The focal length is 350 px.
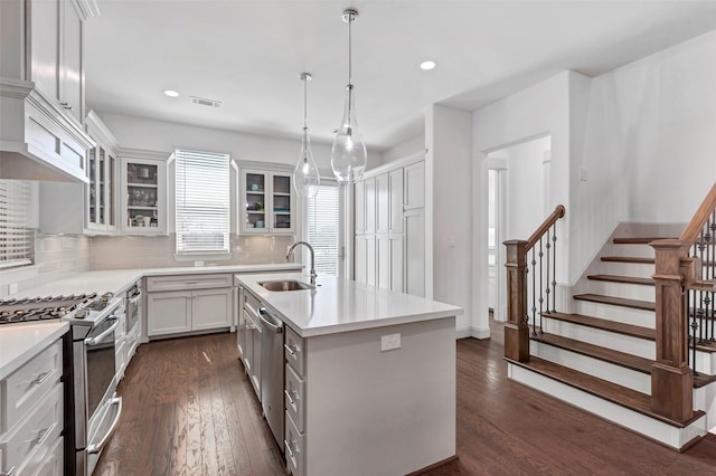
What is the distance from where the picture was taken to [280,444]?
2035mm

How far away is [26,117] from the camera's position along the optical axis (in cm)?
155

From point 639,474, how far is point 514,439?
2.08ft

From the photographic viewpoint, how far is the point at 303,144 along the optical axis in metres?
3.31

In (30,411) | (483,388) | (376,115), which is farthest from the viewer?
(376,115)

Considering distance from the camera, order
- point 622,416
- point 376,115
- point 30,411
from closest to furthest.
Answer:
point 30,411, point 622,416, point 376,115

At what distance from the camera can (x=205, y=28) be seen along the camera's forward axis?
2.71 meters

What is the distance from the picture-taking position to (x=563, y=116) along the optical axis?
3432 mm

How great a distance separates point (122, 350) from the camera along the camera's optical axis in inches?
119

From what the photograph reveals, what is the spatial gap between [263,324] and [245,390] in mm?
1057

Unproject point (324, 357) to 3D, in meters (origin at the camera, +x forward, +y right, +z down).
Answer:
(1.68, -0.16, 0.58)

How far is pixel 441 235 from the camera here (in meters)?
4.30

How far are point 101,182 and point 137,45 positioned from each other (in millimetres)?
1602

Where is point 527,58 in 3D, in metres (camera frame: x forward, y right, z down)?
(3.19, 1.56, -1.65)

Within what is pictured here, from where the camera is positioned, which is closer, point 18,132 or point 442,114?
point 18,132

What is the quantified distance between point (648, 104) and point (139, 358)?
5.82 m

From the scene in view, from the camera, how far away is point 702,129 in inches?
120

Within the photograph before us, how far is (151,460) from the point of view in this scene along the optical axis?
2047mm

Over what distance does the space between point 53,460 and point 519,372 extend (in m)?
3.23

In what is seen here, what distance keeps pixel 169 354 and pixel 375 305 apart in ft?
9.72

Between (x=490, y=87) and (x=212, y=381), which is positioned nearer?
(x=212, y=381)

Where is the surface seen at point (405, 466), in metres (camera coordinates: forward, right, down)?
(1.87, 0.26, 1.24)

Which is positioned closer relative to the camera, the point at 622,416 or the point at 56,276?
the point at 622,416
